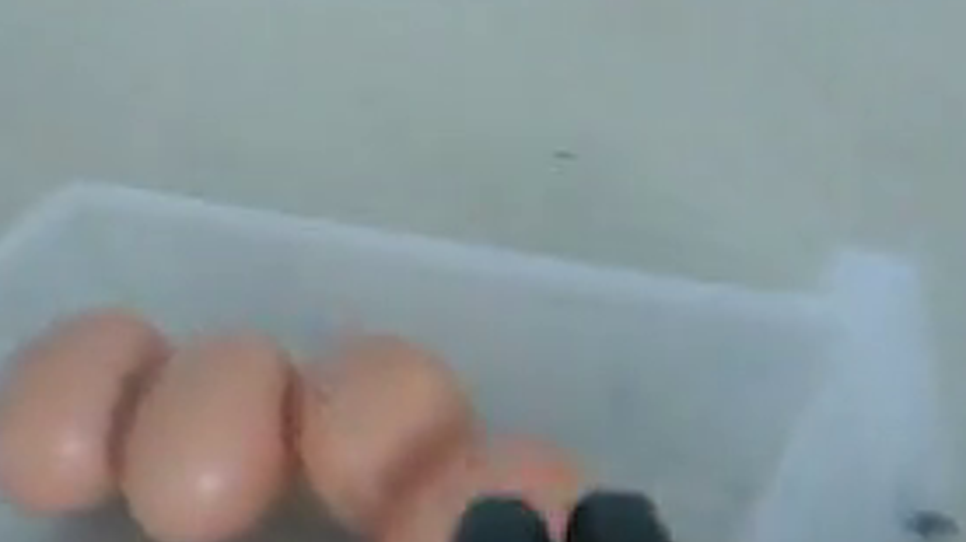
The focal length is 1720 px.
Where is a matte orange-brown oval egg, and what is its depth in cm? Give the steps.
Pixel: (208, 466)
Opposite edges: (127, 440), (288, 440)
Apparent size = 288 − 127 = 161 px
True size ≈ 3.8 cm
Depth = focal length × true size / apparent size = 1720 × 3.8 / 161 = 40.6 cm
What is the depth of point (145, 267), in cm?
46.8
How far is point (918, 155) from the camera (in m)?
0.522
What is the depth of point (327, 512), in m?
0.443
